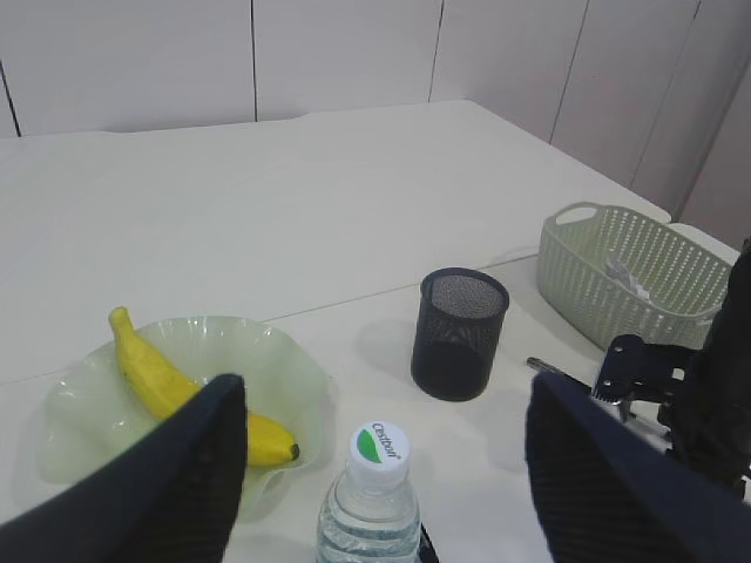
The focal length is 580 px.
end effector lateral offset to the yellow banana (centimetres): left 19.1
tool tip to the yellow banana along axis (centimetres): 32.3
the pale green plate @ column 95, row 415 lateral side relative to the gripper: left
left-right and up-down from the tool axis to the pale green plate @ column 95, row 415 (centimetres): left 23.5, down 21.7
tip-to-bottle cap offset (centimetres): left 0.2, down 11.9, forward 13.8
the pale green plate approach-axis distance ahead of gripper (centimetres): 29.8
